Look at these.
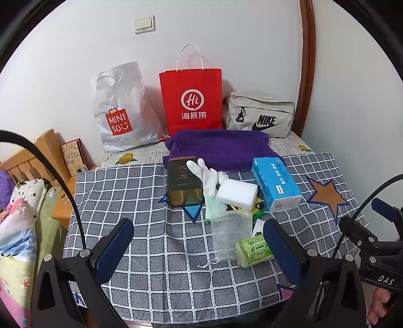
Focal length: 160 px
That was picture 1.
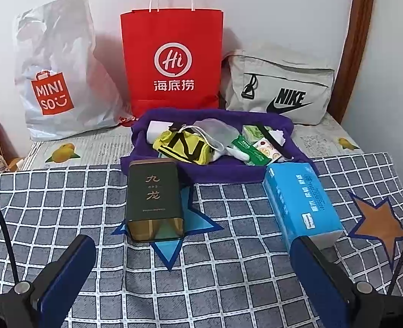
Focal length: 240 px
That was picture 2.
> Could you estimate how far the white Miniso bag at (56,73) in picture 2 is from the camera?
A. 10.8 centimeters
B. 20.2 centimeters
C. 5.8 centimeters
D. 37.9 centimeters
D.
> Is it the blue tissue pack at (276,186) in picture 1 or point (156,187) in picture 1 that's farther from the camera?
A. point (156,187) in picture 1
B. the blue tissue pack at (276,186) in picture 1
A.
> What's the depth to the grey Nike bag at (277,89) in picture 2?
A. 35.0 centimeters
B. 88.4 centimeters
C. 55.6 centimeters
C.
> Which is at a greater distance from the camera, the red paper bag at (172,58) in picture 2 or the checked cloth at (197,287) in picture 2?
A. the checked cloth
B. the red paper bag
B.
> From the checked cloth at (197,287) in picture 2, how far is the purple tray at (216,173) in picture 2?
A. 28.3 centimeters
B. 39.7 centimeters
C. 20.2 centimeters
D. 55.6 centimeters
C.
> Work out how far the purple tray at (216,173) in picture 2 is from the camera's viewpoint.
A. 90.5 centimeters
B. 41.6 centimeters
B.
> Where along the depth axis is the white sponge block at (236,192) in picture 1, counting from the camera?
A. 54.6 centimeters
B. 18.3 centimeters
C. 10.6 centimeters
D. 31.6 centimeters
D.
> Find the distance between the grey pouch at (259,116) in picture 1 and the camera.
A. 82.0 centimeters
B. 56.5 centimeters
B.
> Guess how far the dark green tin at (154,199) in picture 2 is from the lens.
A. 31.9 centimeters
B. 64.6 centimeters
A.
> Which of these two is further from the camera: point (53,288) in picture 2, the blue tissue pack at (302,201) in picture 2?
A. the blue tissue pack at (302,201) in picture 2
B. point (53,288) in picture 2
A.
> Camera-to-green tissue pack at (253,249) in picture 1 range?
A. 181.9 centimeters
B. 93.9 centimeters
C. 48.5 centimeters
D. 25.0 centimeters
D.
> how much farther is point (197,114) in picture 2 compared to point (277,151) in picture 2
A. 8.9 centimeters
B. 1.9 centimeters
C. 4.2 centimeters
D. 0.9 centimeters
A.
